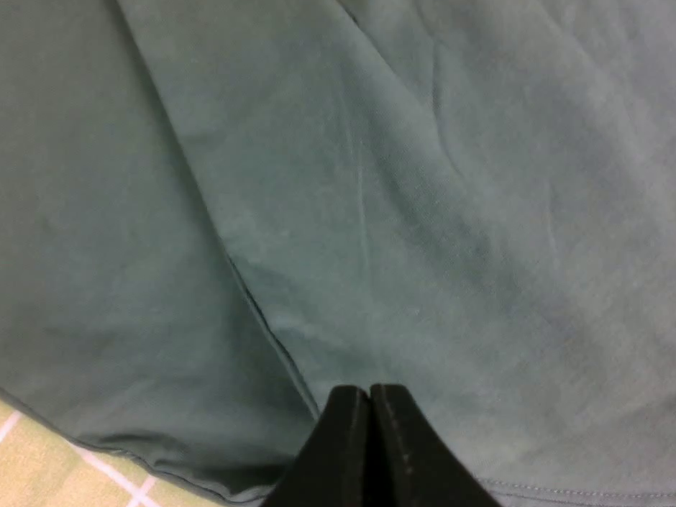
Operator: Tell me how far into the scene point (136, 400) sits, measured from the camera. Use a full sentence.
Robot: The scene depth at point (136, 400) is 20.4 centimeters.
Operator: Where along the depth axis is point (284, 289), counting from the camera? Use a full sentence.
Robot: The scene depth at point (284, 289) is 21.2 centimeters.
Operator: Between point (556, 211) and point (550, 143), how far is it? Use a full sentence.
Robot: distance from point (550, 143) to point (556, 211) is roughly 2.4 centimeters
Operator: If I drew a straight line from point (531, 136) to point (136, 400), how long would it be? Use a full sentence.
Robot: In the real scene, point (531, 136) and point (136, 400) are separated by 15.7 centimeters, point to point.
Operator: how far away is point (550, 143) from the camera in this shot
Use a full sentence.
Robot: The distance from the camera to point (550, 143) comes out to 22.5 centimeters.
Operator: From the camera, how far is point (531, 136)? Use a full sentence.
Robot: In camera coordinates, point (531, 136) has a depth of 22.5 centimeters.
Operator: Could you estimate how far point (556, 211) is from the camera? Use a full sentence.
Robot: Judging by eye, point (556, 211) is 22.2 centimeters from the camera.
